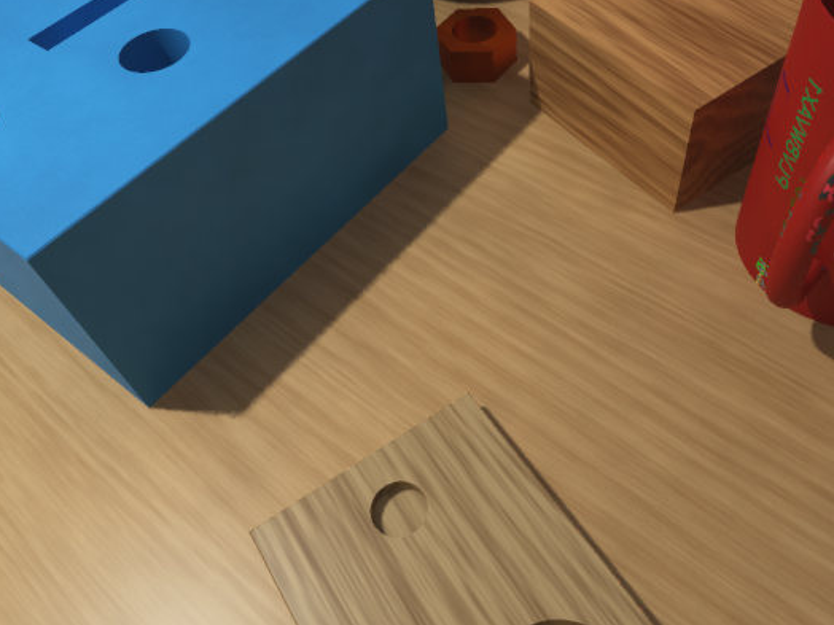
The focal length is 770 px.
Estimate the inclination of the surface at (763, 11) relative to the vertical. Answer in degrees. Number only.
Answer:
90
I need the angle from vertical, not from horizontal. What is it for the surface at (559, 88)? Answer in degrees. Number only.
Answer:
0
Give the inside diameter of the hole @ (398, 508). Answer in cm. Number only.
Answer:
1.7
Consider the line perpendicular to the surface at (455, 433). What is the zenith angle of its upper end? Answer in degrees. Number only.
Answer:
0
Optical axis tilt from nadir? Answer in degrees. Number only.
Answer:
36
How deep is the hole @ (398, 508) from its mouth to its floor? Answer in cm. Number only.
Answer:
0.5
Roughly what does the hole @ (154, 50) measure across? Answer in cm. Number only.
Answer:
2.3
